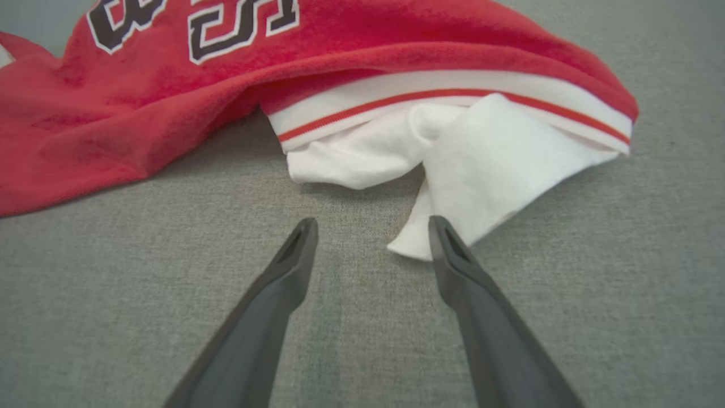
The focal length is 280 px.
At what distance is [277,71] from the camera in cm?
11.8

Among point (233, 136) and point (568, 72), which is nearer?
point (568, 72)

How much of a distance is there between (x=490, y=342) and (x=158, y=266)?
0.139m

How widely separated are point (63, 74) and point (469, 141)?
25.8 centimetres

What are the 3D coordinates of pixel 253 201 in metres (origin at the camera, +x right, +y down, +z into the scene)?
(-0.054, 0.000, 0.137)

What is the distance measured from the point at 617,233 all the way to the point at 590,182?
2.5cm

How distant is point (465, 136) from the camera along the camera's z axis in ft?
0.315

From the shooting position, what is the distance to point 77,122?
0.528 feet

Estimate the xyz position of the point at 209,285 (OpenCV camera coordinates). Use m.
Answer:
(-0.066, 0.036, 0.120)

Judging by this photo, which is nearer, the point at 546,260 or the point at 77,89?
the point at 546,260

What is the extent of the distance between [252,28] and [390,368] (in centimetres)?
16.0

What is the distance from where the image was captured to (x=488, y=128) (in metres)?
0.094

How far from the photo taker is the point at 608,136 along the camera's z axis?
0.351 ft

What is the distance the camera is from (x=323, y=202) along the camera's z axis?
132 millimetres

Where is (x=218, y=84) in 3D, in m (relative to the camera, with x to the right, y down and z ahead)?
(-0.063, -0.051, 0.121)

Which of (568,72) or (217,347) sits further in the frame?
(568,72)

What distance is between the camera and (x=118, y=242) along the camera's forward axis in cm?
13.7

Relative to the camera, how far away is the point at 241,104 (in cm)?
13.6

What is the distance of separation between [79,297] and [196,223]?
0.065 meters

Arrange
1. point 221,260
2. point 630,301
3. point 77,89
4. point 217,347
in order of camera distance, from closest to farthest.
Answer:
point 217,347, point 630,301, point 221,260, point 77,89

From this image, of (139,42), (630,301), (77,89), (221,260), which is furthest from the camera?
(77,89)

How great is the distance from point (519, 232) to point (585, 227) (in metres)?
0.027

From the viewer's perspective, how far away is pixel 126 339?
115mm
